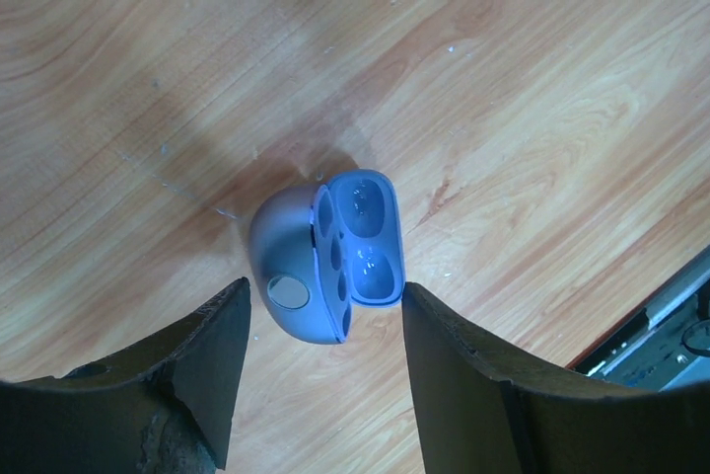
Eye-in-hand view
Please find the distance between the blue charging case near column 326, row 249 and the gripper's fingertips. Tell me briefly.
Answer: Approximately 1.8 cm.
